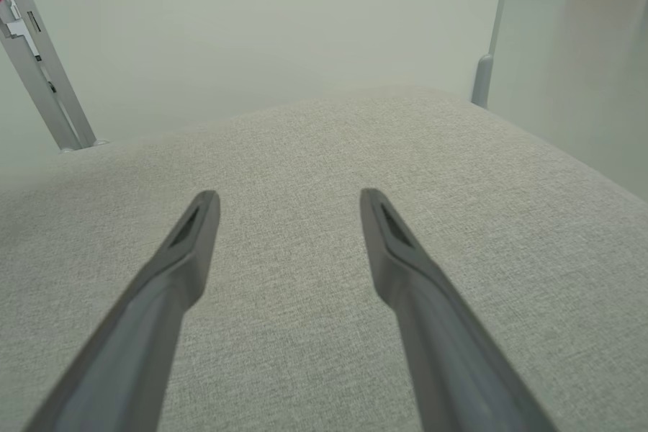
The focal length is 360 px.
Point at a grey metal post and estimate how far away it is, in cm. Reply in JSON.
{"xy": [38, 71], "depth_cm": 64.8}
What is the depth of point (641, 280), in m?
0.194
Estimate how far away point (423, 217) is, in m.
0.256
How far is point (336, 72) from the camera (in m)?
0.783
